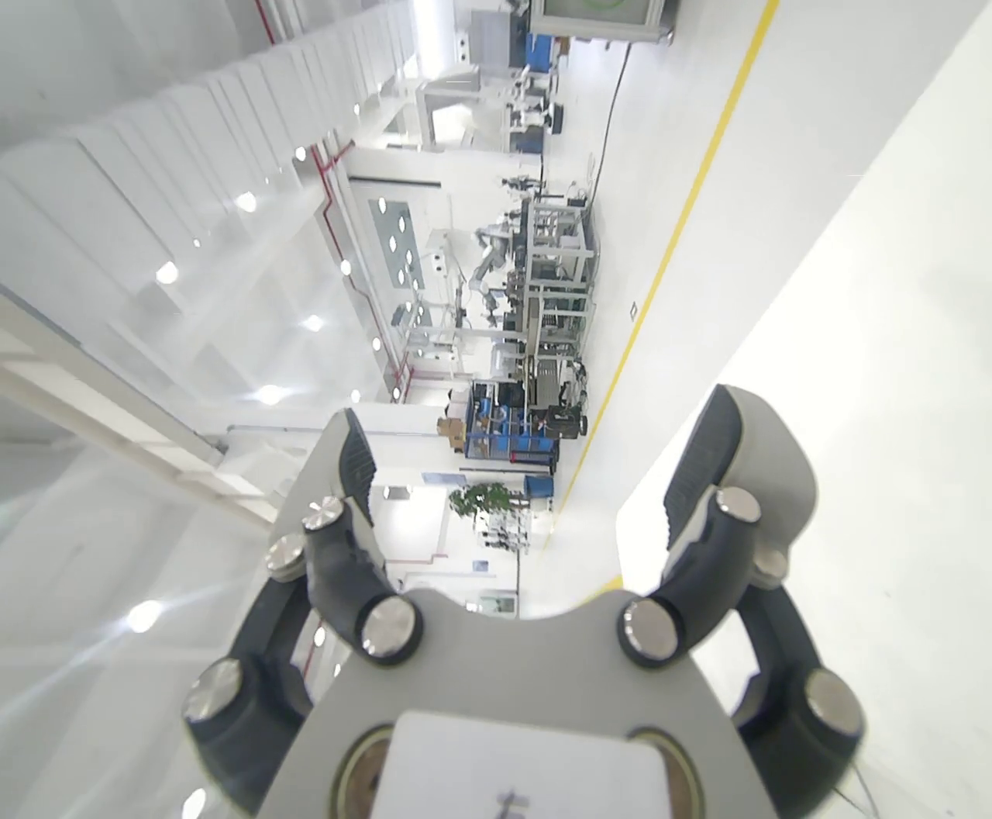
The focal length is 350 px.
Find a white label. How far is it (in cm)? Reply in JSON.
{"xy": [446, 766], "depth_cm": 4.3}
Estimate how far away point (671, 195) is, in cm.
218.0
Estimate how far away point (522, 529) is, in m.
6.50
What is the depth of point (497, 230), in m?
4.21
